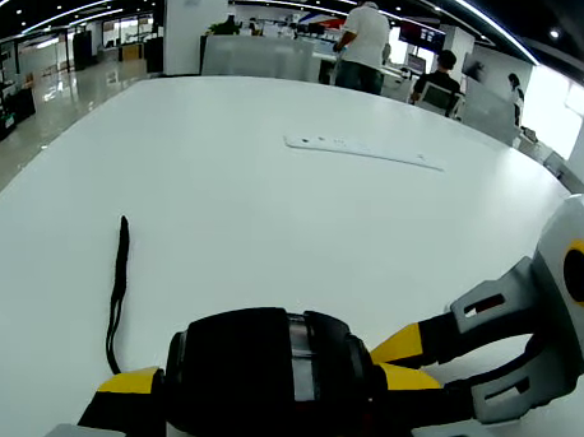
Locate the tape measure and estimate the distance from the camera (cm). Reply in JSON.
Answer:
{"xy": [270, 368], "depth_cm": 6.9}

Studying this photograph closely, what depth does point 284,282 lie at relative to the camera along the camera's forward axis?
7.93 inches

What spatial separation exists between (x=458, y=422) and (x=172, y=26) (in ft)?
18.115

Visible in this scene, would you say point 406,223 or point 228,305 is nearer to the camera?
point 228,305

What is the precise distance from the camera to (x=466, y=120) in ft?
4.057

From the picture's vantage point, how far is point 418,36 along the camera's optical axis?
4132 millimetres

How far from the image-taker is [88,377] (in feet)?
0.363

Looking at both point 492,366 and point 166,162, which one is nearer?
point 492,366

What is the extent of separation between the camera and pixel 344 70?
274.1 cm

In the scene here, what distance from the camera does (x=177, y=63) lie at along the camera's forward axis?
159.38 inches

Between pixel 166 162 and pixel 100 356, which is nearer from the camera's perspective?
pixel 100 356

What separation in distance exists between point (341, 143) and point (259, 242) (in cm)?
28.1

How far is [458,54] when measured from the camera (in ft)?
14.666

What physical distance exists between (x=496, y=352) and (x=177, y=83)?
905 millimetres

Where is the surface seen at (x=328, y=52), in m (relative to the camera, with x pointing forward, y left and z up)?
(3.392, -0.548, 2.439)

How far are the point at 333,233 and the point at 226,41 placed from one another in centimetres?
112.7

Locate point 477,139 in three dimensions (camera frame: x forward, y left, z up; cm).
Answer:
(83.5, -72.1, 32.1)

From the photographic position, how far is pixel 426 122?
2.482 ft
